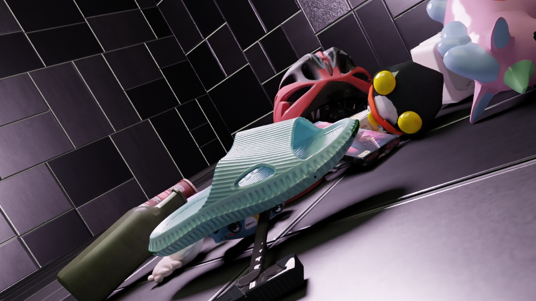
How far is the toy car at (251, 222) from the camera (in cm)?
57.9
